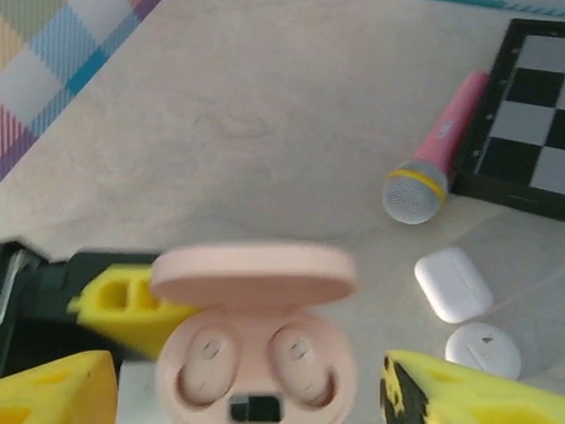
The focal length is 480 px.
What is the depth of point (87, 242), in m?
0.55
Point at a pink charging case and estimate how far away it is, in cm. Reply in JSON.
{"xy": [254, 291], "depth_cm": 13.4}
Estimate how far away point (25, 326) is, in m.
0.16
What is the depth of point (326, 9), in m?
0.62
